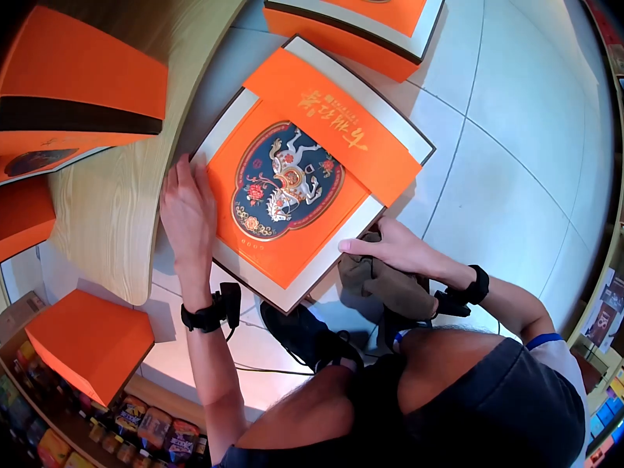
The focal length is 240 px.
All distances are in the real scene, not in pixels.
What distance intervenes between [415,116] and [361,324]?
1.484 ft

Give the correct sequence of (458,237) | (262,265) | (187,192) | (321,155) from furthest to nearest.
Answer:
1. (458,237)
2. (262,265)
3. (321,155)
4. (187,192)

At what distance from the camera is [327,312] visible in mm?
490

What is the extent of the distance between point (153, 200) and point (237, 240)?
0.15 meters

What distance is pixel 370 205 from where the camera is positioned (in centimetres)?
32.9

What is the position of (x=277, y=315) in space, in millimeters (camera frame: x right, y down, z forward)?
(-65, 155, 433)

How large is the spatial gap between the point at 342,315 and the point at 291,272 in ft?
0.68

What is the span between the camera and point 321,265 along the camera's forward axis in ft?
1.17

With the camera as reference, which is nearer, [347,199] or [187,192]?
[187,192]

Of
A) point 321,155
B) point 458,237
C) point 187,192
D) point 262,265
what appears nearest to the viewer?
point 187,192

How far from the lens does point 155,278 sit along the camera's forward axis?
0.48 m

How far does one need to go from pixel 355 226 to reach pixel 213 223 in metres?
0.20

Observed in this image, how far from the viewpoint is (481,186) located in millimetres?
423

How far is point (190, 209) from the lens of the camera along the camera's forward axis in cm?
27.6

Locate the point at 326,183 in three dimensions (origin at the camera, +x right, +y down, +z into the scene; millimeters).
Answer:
(19, -69, 322)

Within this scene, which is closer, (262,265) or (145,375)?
(262,265)

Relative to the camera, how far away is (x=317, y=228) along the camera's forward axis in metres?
0.34

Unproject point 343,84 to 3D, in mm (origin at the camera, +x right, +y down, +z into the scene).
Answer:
(42, -204, 280)

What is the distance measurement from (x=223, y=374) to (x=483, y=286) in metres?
0.39

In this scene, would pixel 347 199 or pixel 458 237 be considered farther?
pixel 458 237

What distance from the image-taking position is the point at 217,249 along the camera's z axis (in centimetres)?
34.4

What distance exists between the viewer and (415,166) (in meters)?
0.31

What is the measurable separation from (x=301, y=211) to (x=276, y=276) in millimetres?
106
